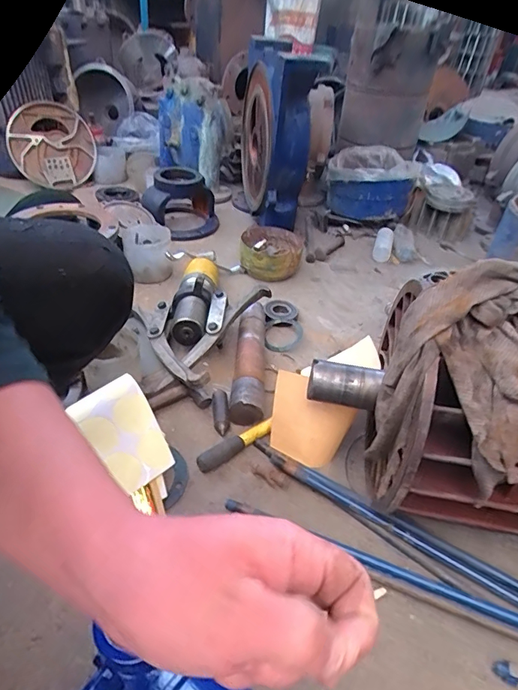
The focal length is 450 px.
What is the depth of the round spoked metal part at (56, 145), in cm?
158.0
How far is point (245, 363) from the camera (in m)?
0.908
